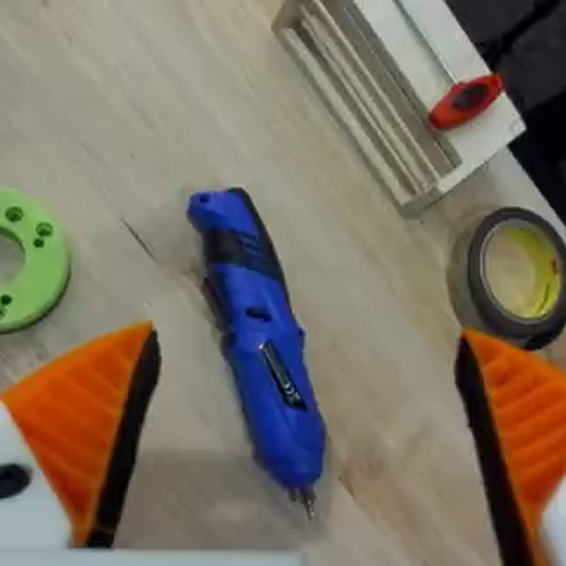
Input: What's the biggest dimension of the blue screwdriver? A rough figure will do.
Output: 227 millimeters.
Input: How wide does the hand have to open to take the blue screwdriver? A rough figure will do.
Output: 53 millimeters.
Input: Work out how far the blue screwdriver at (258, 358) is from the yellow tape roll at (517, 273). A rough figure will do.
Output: 257 millimeters.
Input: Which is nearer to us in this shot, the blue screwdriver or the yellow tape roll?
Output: The blue screwdriver.
